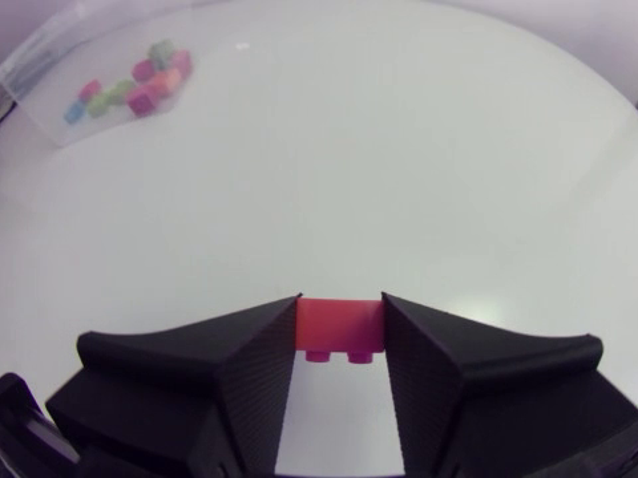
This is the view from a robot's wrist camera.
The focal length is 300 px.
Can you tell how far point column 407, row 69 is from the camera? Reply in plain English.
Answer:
Around 0.317 metres.
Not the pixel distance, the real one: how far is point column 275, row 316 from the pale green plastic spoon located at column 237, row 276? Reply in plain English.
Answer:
I can't tell, because I don't see any pale green plastic spoon.
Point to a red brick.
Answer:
column 340, row 325
